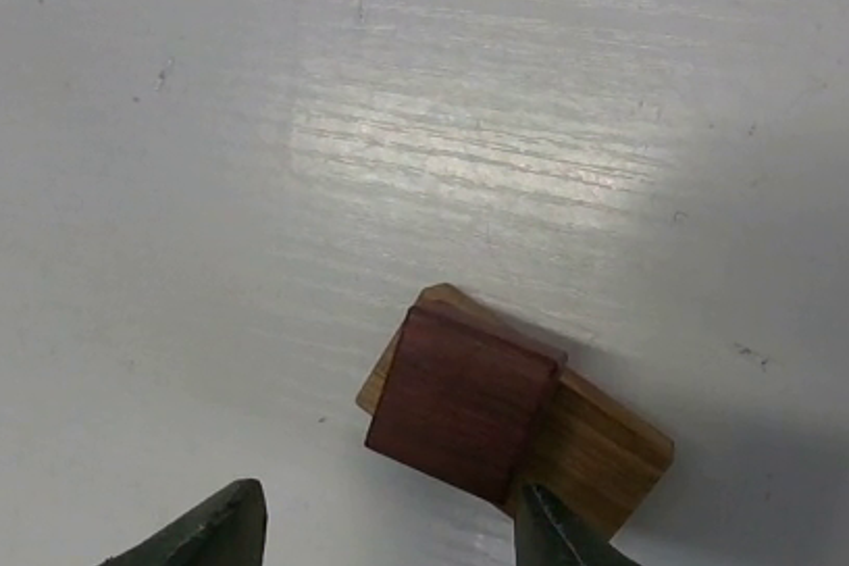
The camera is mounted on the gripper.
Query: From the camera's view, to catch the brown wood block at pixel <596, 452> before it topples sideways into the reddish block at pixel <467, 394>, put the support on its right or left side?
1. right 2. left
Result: 2
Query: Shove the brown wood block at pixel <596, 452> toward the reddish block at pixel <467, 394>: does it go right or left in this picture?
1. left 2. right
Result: 1
